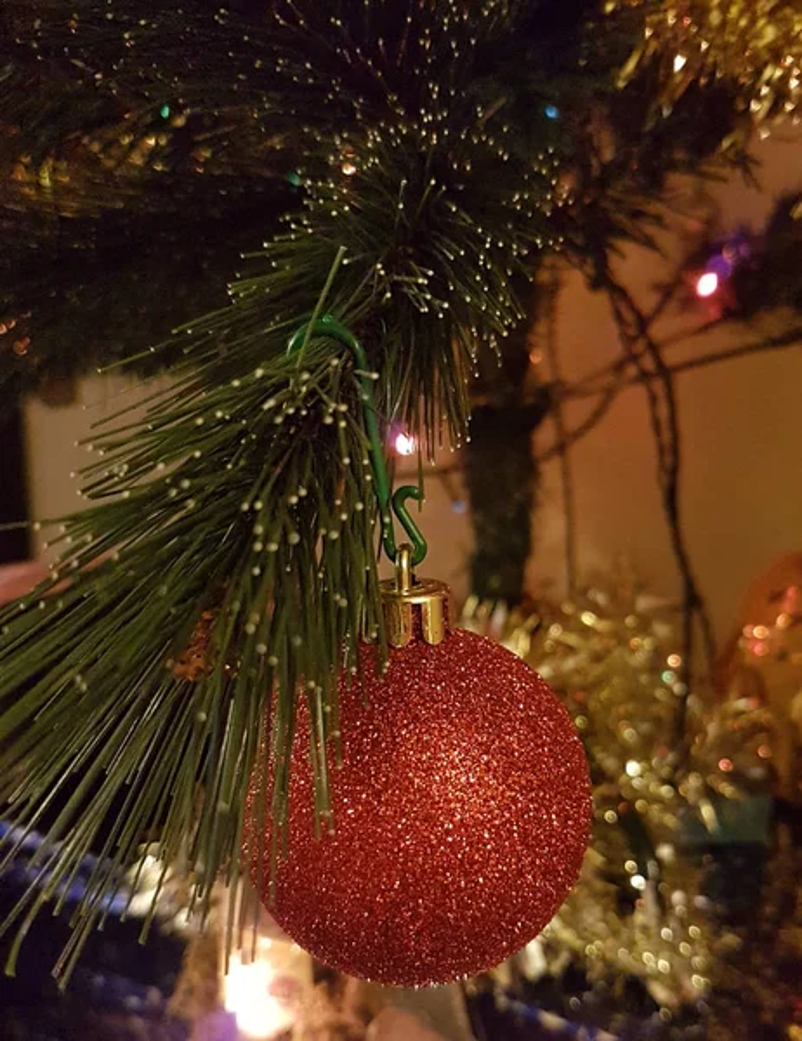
Would a 4 centimetres slot accommodate the red glitter ornament at pixel (436, 818) widthwise? No.
I need the width of the gold ornament cap. Approx. 1.2 centimetres.
Actual length of the gold ornament cap, please. Approx. 1.7 centimetres.
How far away does the red glitter ornament at pixel (436, 818) sit from the point where this was shot? Approx. 21.1 centimetres.
Figure out the length of the green wire hook at pixel (374, 441). Approx. 4.5 centimetres.
